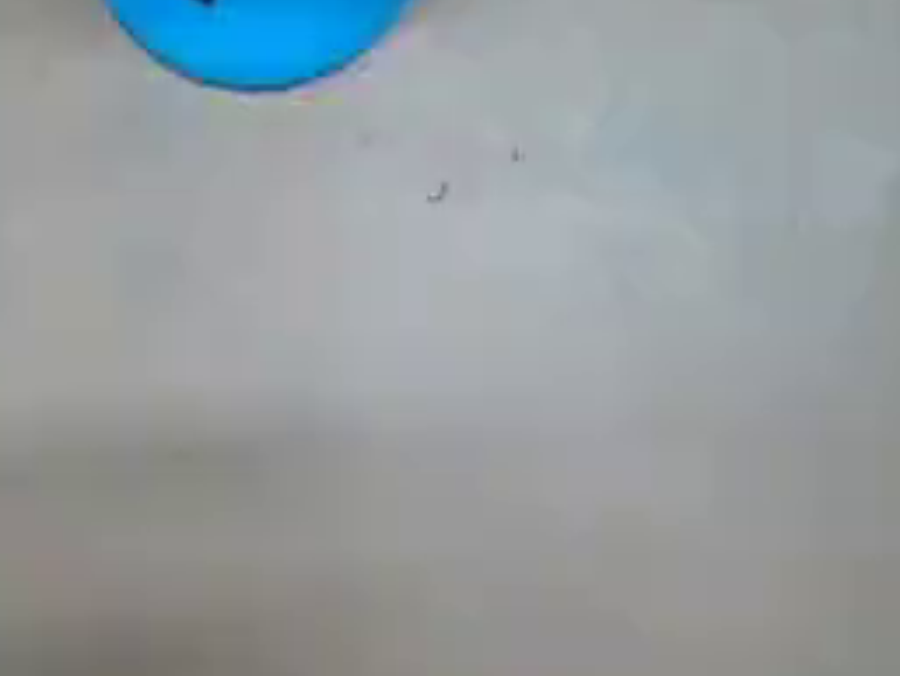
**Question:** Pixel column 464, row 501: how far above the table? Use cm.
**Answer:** ~0.0 centimetres.

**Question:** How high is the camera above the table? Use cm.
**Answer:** ~56.5 centimetres.

